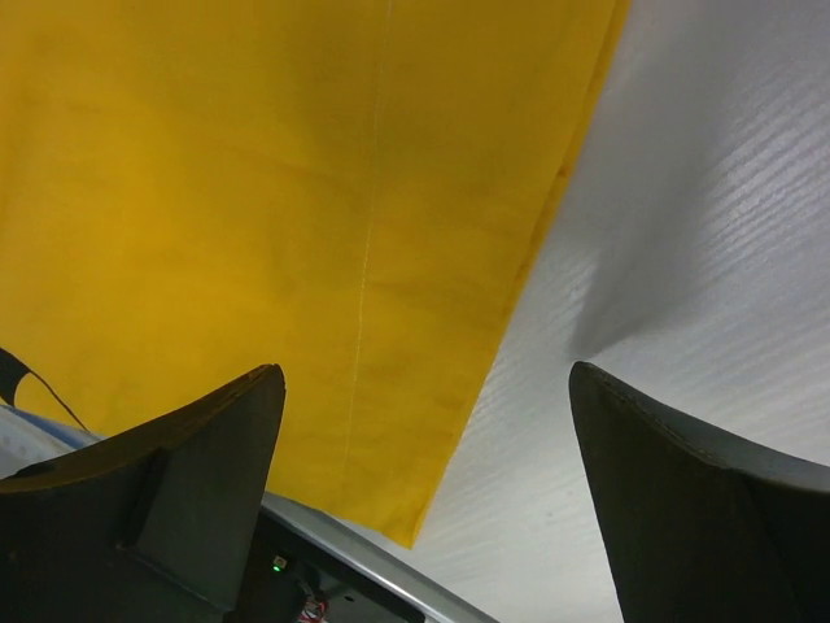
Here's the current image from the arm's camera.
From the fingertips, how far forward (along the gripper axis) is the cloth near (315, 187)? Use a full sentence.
Moving straight along its axis, the tool tip reaches the level of the cloth near (315, 187) after 3.7 centimeters.

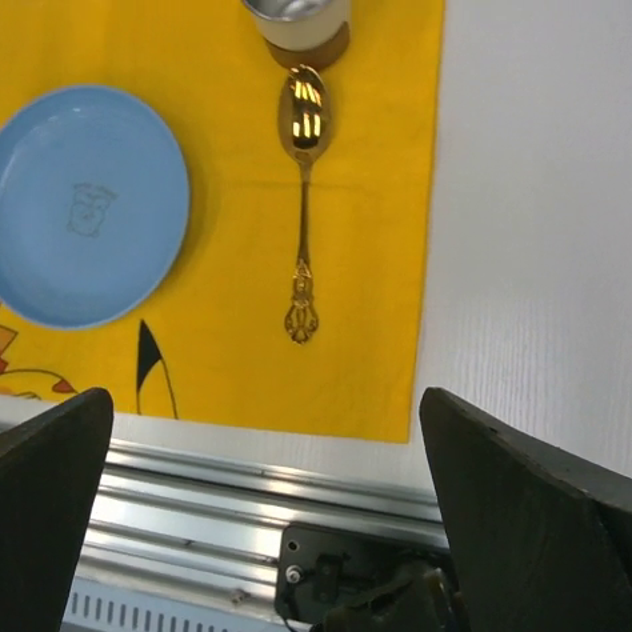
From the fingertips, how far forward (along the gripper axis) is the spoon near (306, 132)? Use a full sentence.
Moving straight along its axis, the tool tip reaches the level of the spoon near (306, 132) after 27.5 centimeters.

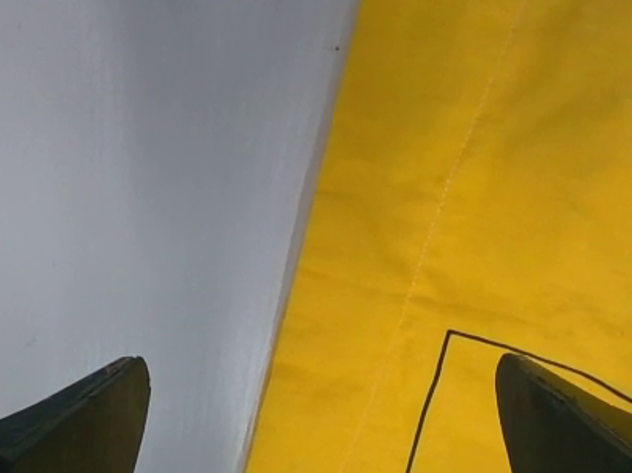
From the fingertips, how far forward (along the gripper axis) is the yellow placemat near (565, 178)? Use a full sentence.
Moving straight along its axis, the tool tip reaches the level of the yellow placemat near (565, 178) after 6.9 centimeters.

